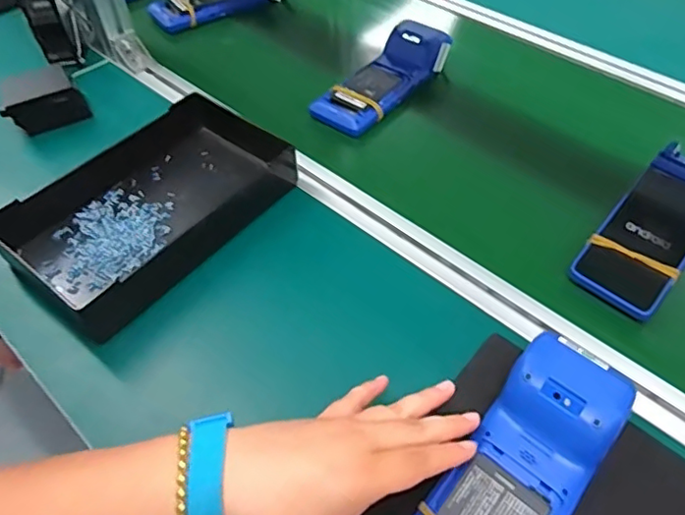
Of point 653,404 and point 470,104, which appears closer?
point 653,404

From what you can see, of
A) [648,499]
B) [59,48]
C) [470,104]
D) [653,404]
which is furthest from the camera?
[470,104]

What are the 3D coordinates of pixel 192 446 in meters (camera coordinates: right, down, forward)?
(-0.088, 0.111, 0.368)

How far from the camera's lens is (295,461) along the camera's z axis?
368 mm

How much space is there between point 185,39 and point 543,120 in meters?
0.88

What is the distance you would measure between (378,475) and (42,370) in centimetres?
29.8

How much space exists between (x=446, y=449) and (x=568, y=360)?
0.369 feet

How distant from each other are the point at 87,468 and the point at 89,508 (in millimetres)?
24

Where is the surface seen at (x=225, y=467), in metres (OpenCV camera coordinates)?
(-0.066, 0.120, 0.357)

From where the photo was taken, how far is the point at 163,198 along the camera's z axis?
624 mm

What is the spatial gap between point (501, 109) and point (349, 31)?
1.442ft

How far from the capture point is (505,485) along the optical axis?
0.40 m

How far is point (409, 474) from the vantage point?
378mm

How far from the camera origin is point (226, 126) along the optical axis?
27.28 inches

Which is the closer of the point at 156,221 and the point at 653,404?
the point at 653,404

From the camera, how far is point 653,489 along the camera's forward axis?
39.1 centimetres

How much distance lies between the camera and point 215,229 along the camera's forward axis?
1.847ft

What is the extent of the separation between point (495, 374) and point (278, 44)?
0.63 m

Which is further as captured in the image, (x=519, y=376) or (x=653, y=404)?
(x=653, y=404)

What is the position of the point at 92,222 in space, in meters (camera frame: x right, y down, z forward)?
(-0.250, -0.038, 0.603)

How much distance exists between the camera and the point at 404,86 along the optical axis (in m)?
0.73

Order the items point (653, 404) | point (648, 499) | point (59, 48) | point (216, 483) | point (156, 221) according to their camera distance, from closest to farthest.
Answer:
1. point (216, 483)
2. point (648, 499)
3. point (653, 404)
4. point (156, 221)
5. point (59, 48)

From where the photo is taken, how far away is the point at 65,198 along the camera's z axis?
602 mm
